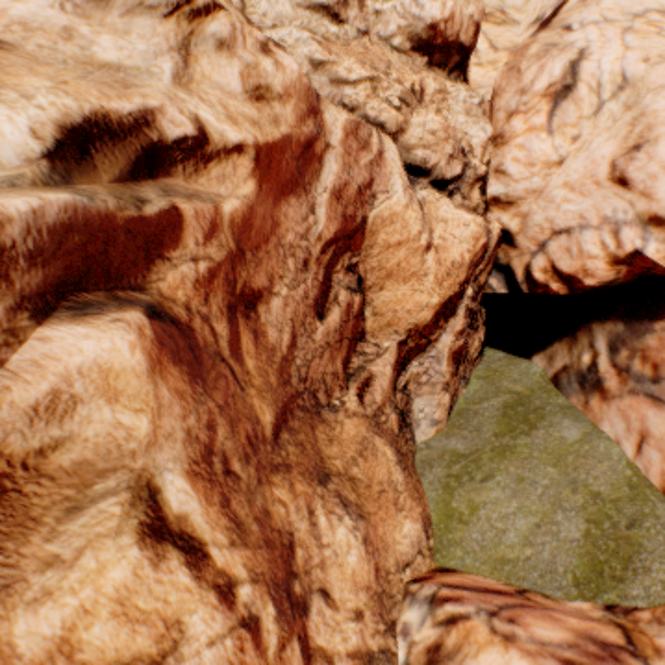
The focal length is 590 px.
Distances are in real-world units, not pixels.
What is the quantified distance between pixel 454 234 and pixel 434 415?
478cm

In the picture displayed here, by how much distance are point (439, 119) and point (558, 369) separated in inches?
295

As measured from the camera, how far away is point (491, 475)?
43.4 ft

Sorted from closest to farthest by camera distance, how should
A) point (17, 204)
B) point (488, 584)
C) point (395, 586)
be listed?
point (17, 204) → point (395, 586) → point (488, 584)

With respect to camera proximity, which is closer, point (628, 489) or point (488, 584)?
point (488, 584)

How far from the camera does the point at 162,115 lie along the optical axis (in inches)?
261

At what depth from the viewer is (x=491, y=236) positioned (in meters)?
13.7

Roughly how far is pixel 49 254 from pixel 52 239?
0.12 m

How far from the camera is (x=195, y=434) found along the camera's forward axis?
19.2 feet

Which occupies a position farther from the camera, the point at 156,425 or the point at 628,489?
the point at 628,489

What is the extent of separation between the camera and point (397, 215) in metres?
11.2

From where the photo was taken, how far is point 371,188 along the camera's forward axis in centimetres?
1056

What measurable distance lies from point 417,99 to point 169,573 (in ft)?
39.7

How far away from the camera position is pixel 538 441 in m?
13.9

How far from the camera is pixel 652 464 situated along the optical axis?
12094 mm

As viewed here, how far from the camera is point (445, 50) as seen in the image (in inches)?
580

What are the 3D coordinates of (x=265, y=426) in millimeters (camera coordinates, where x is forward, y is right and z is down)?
(7969, -816, 1217)

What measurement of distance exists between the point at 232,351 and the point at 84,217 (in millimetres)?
2795

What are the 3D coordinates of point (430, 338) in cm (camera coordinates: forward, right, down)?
(1387, 239, 11)

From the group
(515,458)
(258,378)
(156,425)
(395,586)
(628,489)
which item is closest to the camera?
(156,425)

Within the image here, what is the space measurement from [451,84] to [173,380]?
488 inches

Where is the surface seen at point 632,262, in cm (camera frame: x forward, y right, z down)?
(1197, 646, -152)

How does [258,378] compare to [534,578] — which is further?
[534,578]
